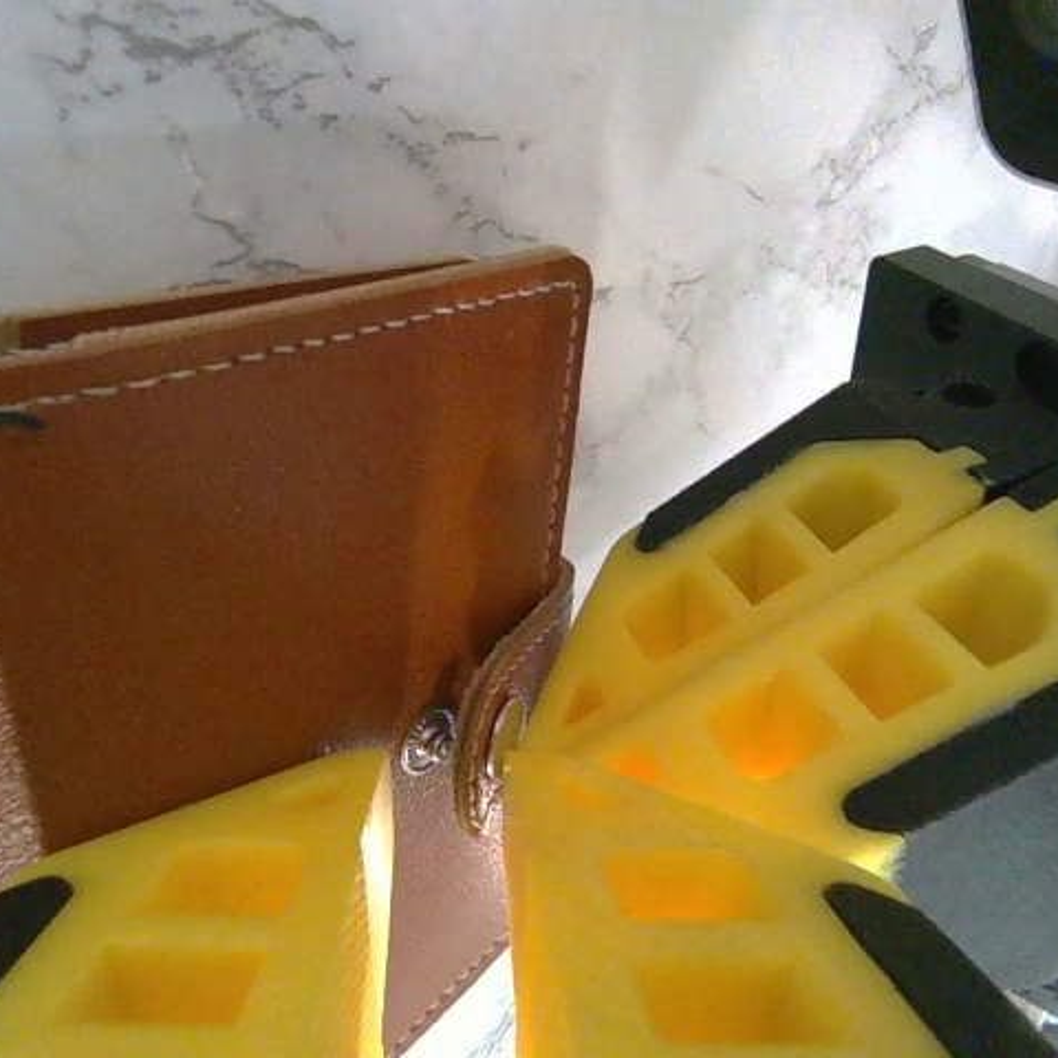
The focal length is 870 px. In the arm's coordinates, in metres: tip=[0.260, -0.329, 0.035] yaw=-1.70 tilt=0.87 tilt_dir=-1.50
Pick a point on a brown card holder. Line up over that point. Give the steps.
Brown card holder: pixel (170, 549)
Spot straight below the gripper: (408, 770)
Offset right in the image ≈ -0.027 m
Offset up in the image ≈ 0.036 m
Image right, in the arm's axes = (cos(yaw), sin(yaw)) = (cos(-1.70), sin(-1.70)) = (-0.129, -0.992)
Image up, in the arm's axes = (-sin(yaw), cos(yaw)) = (0.992, -0.129)
Move = offset right × image right + offset up × image up = -0.027 × (-0.129, -0.992) + 0.036 × (0.992, -0.129) = (0.039, 0.022) m
Goal = tip + move = (0.260, -0.329) + (0.039, 0.022) = (0.299, -0.307) m
Length of the move = √(0.039² + 0.022²) = 0.045 m
Lined up to begin with (within 0.02 m)? 0.045 ≥ 0.02, so no
